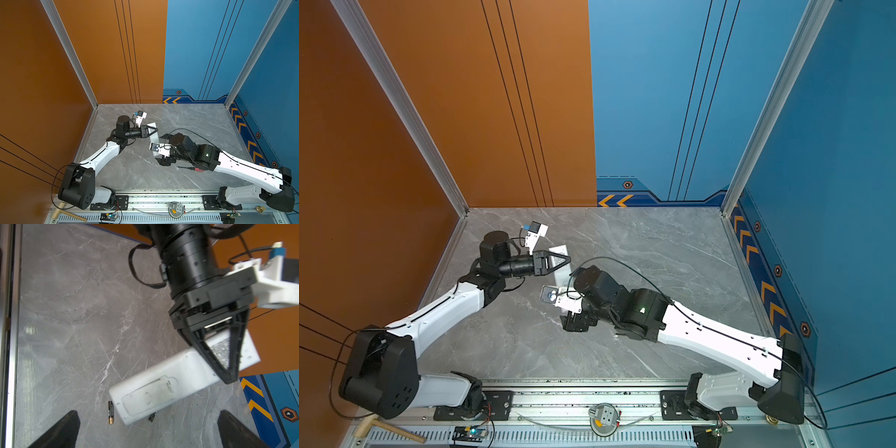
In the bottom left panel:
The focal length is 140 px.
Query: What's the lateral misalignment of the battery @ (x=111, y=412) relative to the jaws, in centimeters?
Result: left 8.6
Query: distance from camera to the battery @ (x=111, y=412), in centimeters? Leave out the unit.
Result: 30.6
